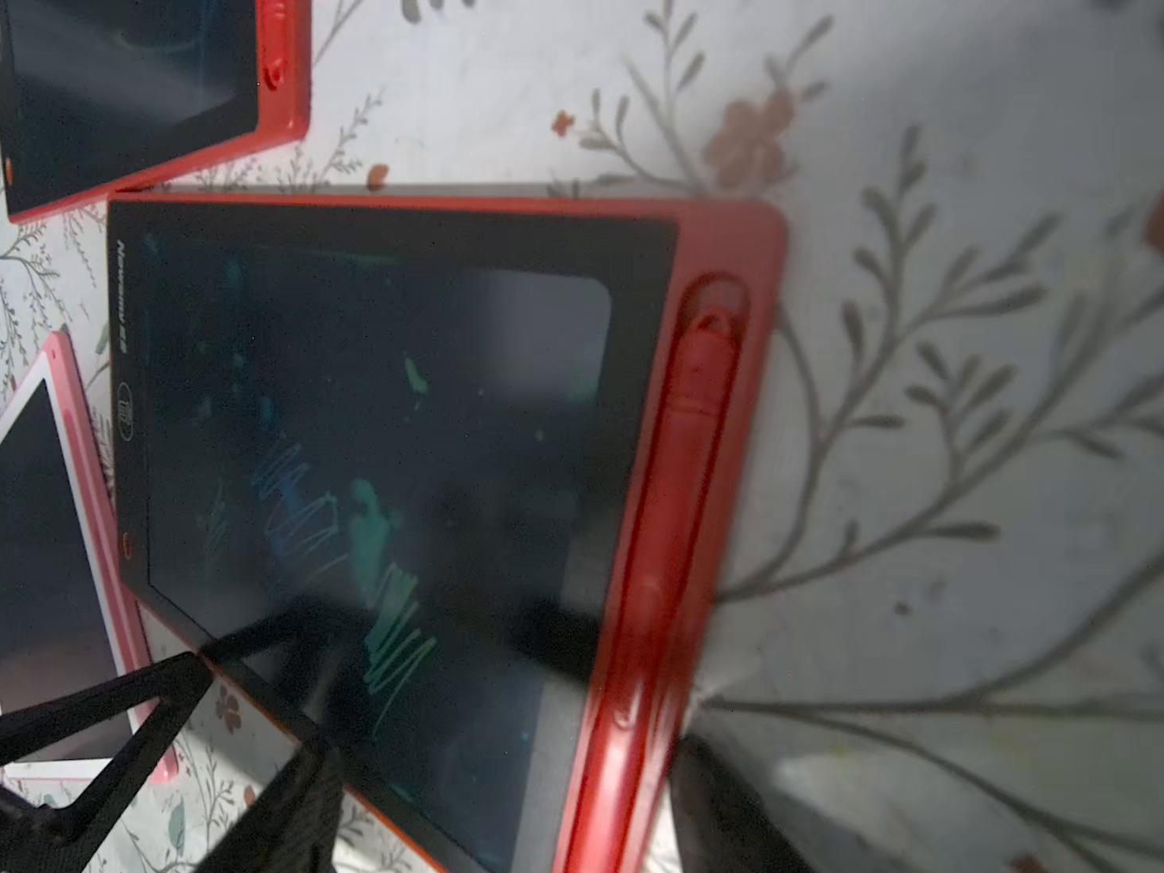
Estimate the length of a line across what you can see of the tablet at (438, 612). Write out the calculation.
Actual size ~ 13.9 cm
Edge pixels: (434, 862), (447, 199)
Size in pixels = sqrt((447 - 434)**2 + (862 - 199)**2) = 663 px
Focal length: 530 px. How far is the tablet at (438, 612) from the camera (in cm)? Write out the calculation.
Depth = focal length * actual size / size in pixels = 530 * 13.9 / 663 = 11.1 cm
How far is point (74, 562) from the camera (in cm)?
24.5
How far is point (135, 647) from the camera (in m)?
0.22
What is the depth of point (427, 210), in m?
0.11
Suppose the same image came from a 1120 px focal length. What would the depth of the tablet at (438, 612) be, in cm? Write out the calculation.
Depth = focal length * actual size / size in pixels = 1120 * 13.9 / 663 = 23.5 cm
